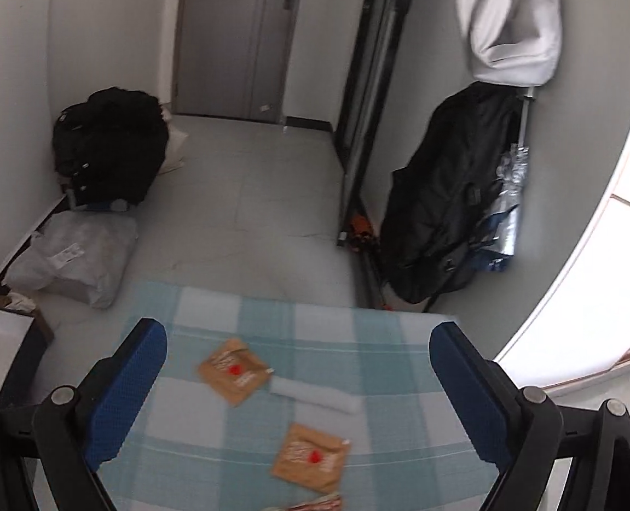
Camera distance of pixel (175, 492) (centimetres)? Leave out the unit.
23

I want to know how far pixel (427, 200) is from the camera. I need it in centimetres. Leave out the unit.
58

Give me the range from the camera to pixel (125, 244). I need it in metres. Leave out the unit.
0.95

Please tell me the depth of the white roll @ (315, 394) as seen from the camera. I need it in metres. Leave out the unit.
0.34

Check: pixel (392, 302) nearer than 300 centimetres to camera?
Yes

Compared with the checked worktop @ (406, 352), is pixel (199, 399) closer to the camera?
Yes

